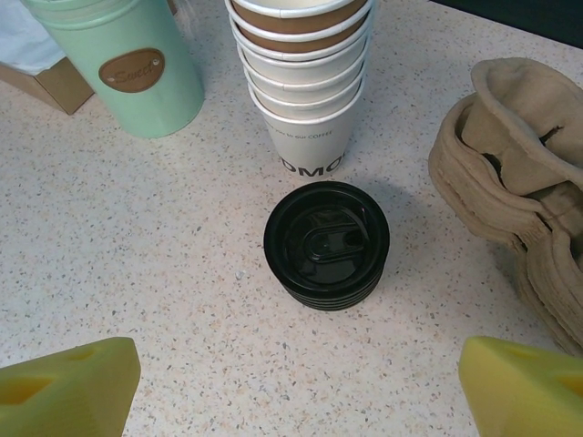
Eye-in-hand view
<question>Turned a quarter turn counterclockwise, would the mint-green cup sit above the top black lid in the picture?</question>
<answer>no</answer>
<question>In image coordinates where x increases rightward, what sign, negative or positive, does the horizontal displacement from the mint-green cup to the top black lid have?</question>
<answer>positive</answer>
